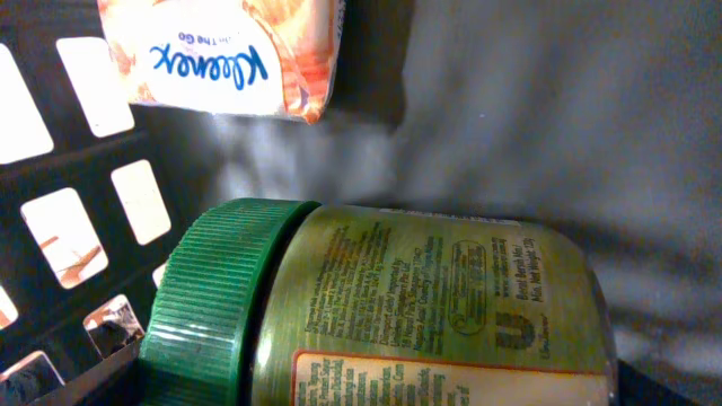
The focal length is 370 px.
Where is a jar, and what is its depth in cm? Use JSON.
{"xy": [451, 305], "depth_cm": 6.8}
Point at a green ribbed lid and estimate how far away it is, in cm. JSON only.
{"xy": [216, 298], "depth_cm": 7.3}
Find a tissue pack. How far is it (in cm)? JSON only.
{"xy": [216, 56], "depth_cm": 8.4}
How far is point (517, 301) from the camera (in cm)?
6.9
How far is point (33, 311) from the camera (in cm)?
9.1
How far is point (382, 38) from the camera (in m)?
0.10
